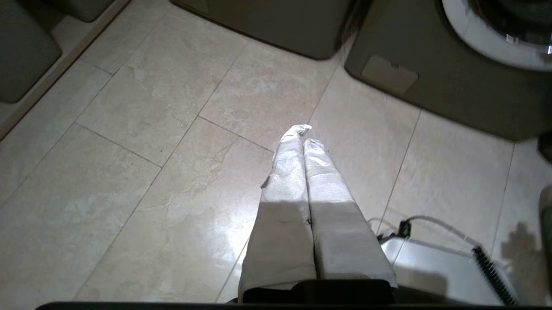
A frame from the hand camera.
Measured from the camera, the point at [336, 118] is 0.962m away.
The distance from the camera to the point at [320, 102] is 0.977m.
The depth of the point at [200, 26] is 1.053m.
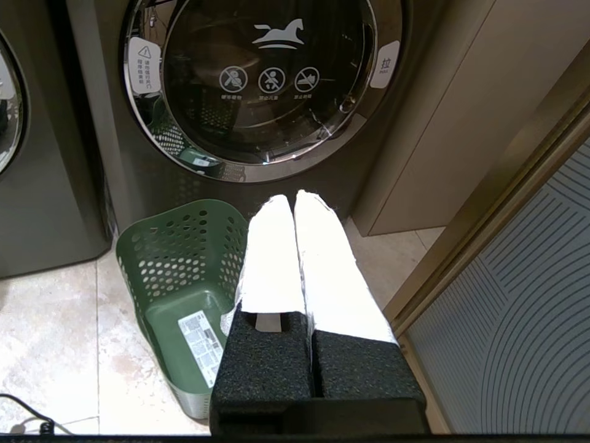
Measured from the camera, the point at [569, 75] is 0.469m away.
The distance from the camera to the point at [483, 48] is 0.796m.
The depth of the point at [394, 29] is 0.738m.
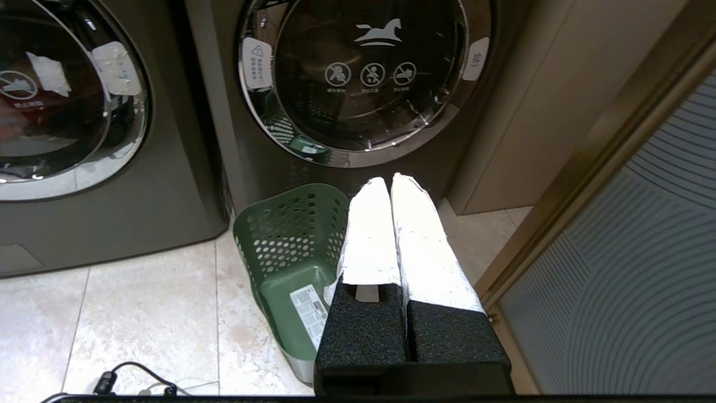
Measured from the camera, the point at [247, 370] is 0.877m away.
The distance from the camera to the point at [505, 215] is 1.221m.
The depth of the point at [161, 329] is 0.911m.
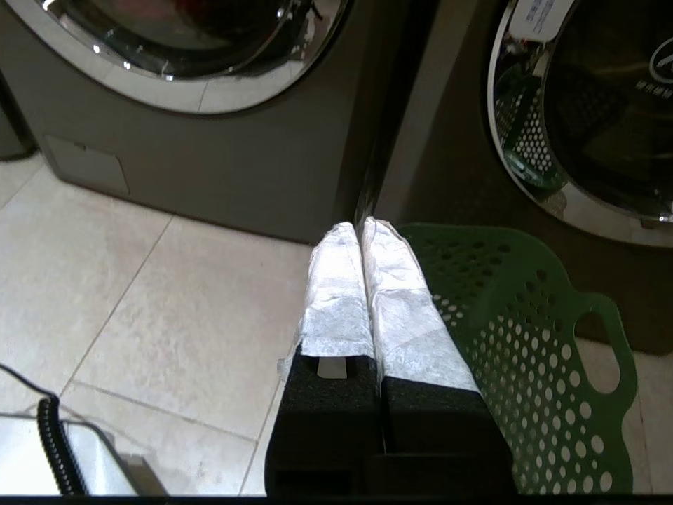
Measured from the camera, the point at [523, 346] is 0.687m away.
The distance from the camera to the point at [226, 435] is 0.726m.
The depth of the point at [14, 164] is 0.980m.
